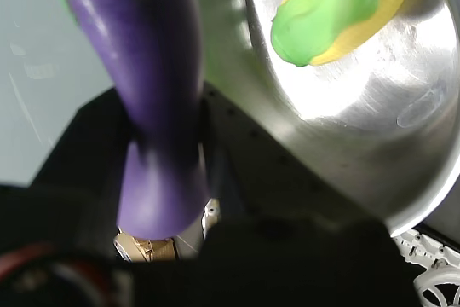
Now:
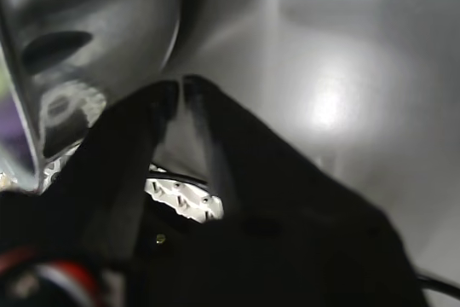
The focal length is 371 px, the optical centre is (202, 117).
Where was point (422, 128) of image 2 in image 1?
out of view
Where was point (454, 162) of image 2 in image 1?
out of view
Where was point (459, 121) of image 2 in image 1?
out of view
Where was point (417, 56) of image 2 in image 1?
out of view
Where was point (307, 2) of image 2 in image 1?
out of view
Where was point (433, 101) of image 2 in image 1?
out of view
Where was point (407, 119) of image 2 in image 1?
out of view
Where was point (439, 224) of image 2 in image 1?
out of view
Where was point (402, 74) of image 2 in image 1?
out of view
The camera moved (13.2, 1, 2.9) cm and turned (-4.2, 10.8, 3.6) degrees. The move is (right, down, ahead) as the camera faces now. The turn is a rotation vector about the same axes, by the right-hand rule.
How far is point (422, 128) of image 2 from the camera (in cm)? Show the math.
Same point in image 1: out of view, so can't triangulate
Depth by eye ≈ 12.5 cm
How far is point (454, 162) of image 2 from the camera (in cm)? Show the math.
Same point in image 1: out of view, so can't triangulate
Depth by eye ≈ 12.1 cm
